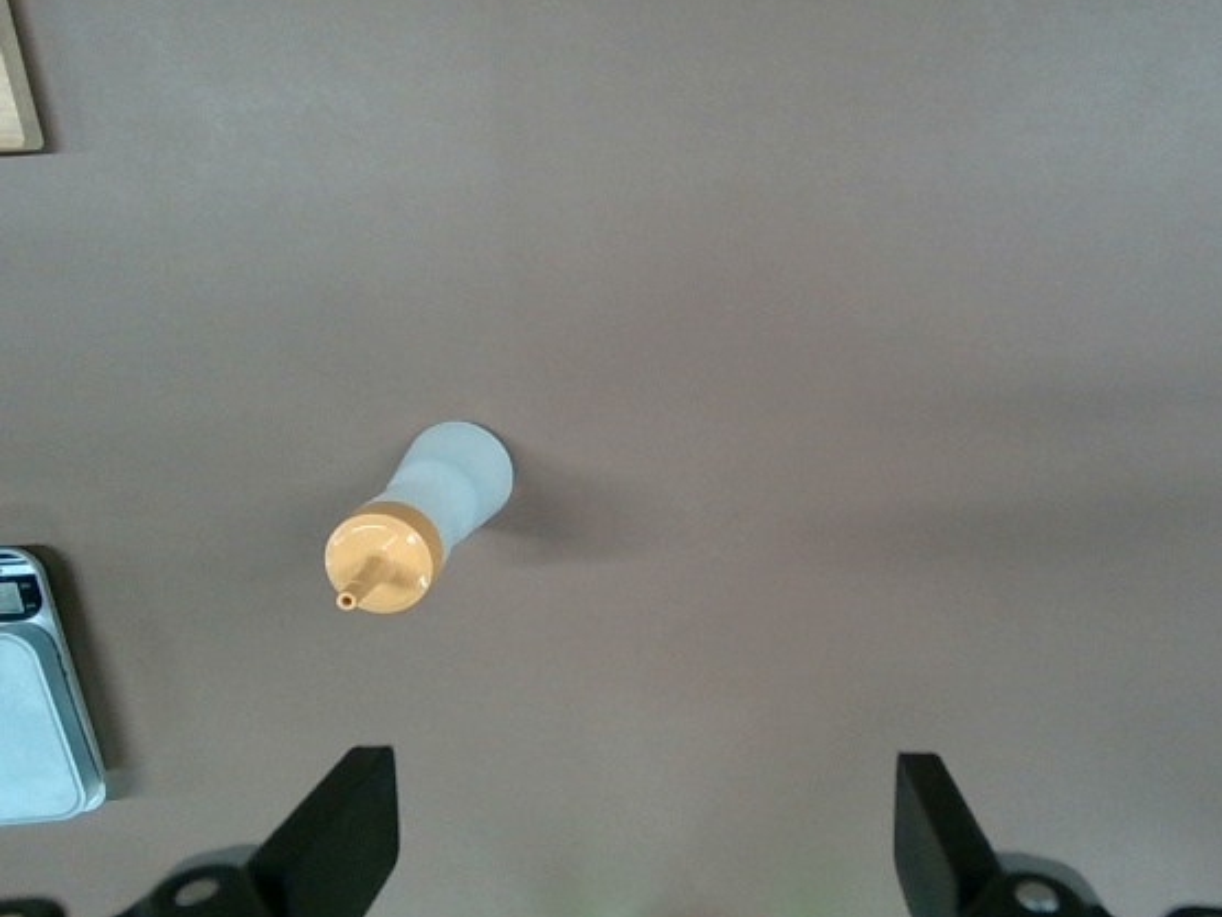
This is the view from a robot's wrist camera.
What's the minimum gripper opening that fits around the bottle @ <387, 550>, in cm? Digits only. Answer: 4.6
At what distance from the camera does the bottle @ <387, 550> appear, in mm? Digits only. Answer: 409
